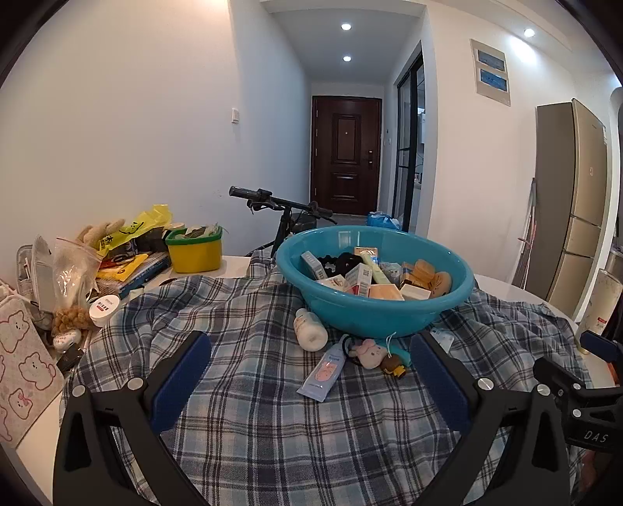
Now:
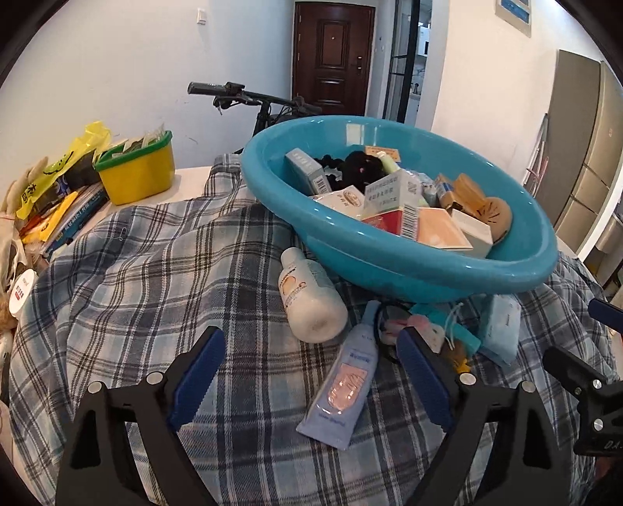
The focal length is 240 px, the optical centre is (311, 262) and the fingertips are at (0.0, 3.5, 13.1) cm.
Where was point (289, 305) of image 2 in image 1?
[298, 331]
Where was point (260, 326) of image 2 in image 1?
[282, 342]
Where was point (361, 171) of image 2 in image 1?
[346, 265]
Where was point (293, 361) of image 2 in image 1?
[298, 361]
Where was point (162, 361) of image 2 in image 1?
[223, 356]
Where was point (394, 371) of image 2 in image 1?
[355, 370]
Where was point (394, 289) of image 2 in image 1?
[355, 325]
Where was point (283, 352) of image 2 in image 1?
[294, 356]
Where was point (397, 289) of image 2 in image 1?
[356, 325]
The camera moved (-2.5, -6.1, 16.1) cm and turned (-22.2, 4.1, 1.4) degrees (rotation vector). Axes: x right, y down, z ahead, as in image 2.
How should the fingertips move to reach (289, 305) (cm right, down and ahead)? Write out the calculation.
Same point in image 1: (298, 331)
Lens distortion: small
With the camera's turn undone = (298, 331) rotated by (22.2, -4.1, -1.4) degrees = (282, 237)
Disparity in y = 237 - 305 = -68 px
Pixels from centre = 237 - 262 = -25 px
Depth = (focal length × move down - pixels from centre × move ahead) / disparity = (240 × (-6.1) - (-25) × 16.1) / (-68) = (-1464 - (-402.5)) / (-68) = -1061.5 / (-68) = 15.6 cm
Right of the camera = (x - centre x) × depth / focal length = (289 - 311) × 15.6 / 240 = -1.4 cm
Down from the camera = (y - centre y) × depth / focal length = (305 - 262) × 15.6 / 240 = 2.8 cm
Offset = (right, down, depth) - fingertips = (-1.4, 2.8, 15.6) - (0.0, 3.5, 13.1) = (-1.4, -0.7, 2.5) cm
Between the fingers? no
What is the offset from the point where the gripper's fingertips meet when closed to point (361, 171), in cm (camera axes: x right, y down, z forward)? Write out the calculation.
Same point in image 1: (346, 265)
Lens distortion: too large to triangulate
Depth by eye ≈ 25.5 cm
Right of the camera ≈ 5.7 cm
Down from the camera ≈ -10.5 cm
Offset = (right, down, depth) - fingertips = (5.7, -10.5, 25.5) - (0.0, 3.5, 13.1) = (5.7, -14.0, 12.4) cm
Between the fingers? no
